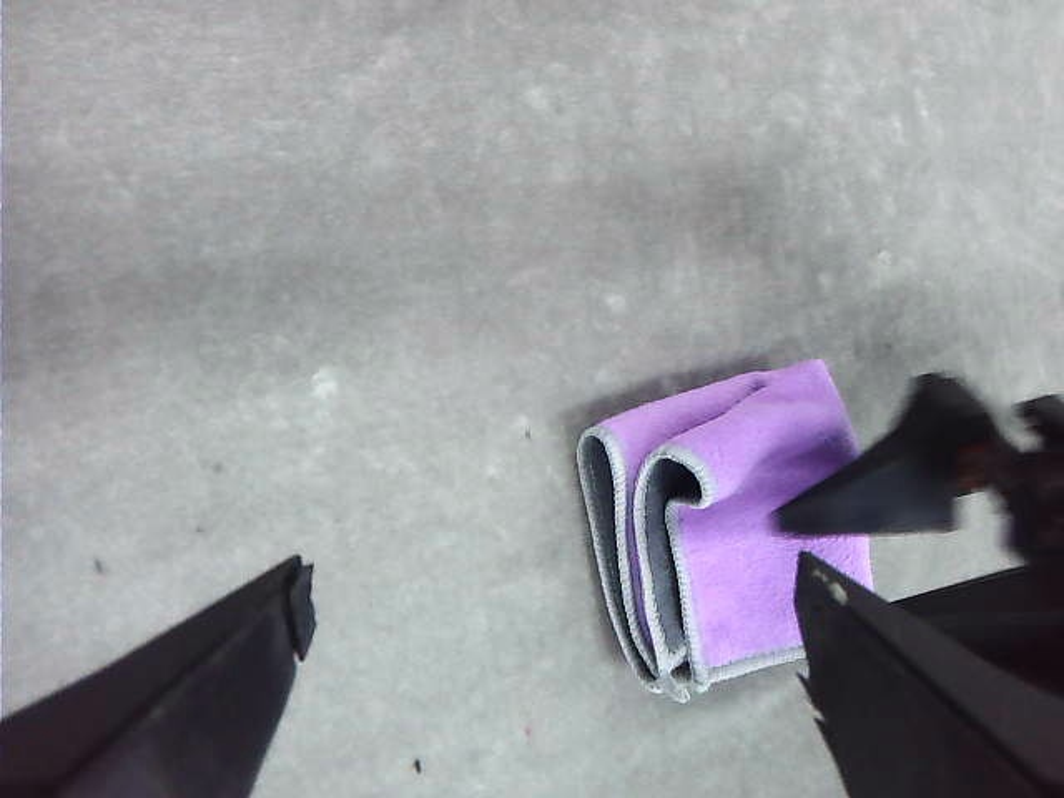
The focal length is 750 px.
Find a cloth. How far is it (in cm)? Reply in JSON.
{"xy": [707, 491], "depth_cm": 26.1}
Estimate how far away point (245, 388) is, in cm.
25.1
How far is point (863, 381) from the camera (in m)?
0.391
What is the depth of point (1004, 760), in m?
0.076
